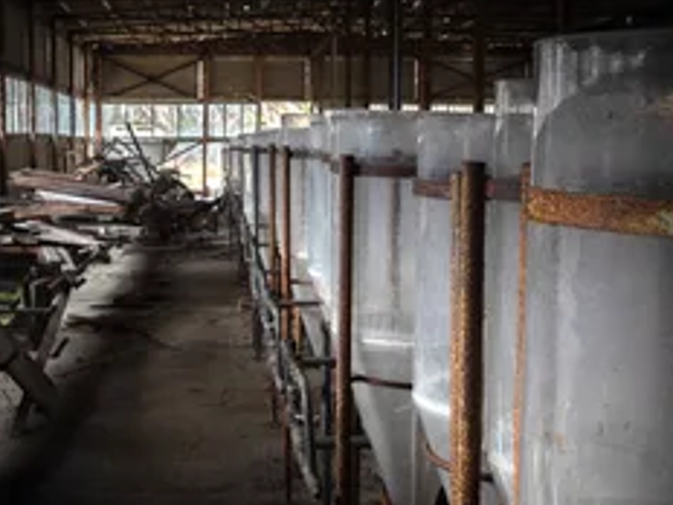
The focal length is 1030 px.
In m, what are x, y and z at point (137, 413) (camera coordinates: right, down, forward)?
(-1.47, 1.19, 7.45)

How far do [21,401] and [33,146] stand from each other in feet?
52.3

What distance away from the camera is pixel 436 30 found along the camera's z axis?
83.5ft

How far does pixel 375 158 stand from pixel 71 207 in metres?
8.72

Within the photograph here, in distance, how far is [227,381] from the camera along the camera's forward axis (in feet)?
27.9

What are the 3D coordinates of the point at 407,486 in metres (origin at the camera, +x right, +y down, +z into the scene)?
(0.21, 0.73, 3.27)

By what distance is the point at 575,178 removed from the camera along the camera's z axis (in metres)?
1.36

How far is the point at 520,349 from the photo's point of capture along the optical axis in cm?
154

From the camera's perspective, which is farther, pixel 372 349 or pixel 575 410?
pixel 372 349

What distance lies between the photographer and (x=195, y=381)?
850 cm

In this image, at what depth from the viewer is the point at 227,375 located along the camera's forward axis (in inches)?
343

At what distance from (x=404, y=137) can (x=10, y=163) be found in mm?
17424

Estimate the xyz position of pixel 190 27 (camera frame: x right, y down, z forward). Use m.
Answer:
(-3.75, -5.73, 25.86)

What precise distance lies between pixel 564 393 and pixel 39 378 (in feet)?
19.1

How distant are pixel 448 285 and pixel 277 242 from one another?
419 cm

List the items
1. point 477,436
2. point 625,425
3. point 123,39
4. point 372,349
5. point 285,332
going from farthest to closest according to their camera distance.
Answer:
1. point 123,39
2. point 285,332
3. point 372,349
4. point 477,436
5. point 625,425

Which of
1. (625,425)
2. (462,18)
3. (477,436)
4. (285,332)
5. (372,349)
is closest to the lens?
(625,425)

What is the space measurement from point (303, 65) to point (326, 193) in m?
27.0

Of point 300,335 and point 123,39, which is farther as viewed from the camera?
point 123,39

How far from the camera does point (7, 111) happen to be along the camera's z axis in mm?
20019

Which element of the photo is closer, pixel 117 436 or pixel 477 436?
pixel 477 436

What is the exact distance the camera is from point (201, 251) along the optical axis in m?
18.4

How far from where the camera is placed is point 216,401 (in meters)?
7.85
